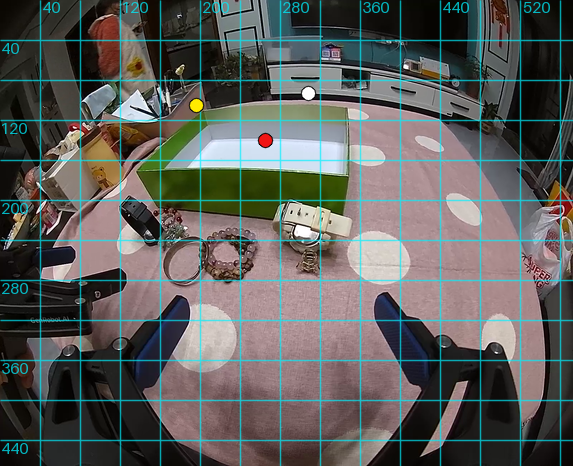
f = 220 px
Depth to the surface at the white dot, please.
The picture puts the surface at the white dot at a depth of 158.9 cm.

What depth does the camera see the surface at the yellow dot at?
From the lens, the surface at the yellow dot is about 49.9 cm away.

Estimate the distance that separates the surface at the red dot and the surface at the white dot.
The vector from the surface at the red dot to the surface at the white dot has a length of 157.8 cm.

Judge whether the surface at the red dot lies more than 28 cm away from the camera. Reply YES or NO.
YES.

